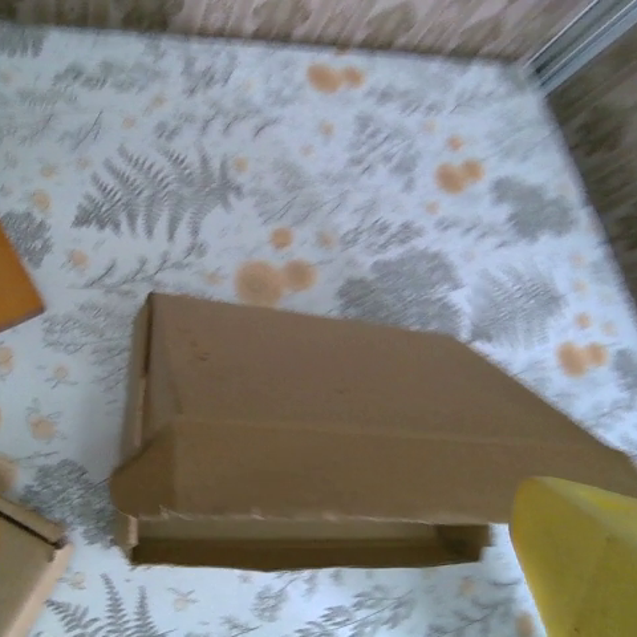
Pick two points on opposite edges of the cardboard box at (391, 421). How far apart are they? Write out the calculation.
Real span ~ 18.0 cm
Opposite edges: (371, 565), (405, 330)
Span in pixels = sqrt((405 - 371)**2 + (565 - 330)**2) = 237 px
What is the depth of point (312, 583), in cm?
39.4
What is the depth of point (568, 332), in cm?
57.0
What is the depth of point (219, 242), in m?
0.459
